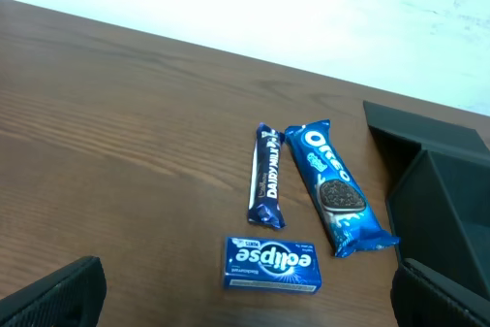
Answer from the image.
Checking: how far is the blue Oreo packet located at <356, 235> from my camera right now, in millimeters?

270

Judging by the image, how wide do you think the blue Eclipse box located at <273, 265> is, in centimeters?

3.9

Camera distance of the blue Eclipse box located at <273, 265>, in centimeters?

24.6

